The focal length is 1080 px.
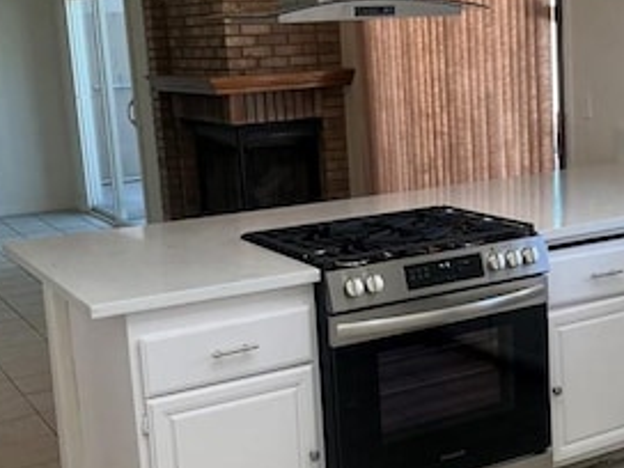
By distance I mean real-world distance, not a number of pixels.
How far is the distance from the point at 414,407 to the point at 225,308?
632 mm

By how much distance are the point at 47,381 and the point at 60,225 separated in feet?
13.9

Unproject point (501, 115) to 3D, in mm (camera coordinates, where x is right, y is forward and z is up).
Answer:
(902, 5061, 564)

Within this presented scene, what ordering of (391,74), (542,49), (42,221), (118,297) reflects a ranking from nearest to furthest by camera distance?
(118,297)
(542,49)
(391,74)
(42,221)

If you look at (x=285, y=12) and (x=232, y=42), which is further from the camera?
(x=232, y=42)

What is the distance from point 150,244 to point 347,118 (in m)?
2.98

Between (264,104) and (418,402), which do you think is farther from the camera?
(264,104)

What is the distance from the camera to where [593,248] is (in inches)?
133

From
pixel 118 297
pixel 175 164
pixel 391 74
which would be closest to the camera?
pixel 118 297

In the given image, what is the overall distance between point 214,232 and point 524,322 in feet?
3.41

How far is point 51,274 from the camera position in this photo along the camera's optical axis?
301 centimetres

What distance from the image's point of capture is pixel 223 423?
9.42 feet

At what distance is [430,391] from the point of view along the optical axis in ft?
10.1

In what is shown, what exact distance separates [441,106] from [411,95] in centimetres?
25

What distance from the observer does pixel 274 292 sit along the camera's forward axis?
114 inches

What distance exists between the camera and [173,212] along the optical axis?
6.95 metres

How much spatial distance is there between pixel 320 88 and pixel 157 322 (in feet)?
11.4

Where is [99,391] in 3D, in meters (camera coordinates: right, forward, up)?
(-0.58, 3.07, -0.43)

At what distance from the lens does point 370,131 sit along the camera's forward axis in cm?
586

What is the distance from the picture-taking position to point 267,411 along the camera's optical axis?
2920 mm

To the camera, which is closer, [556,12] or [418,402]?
[418,402]

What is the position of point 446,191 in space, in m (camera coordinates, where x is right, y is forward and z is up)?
(0.51, 4.08, 0.16)

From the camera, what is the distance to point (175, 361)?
2787 millimetres
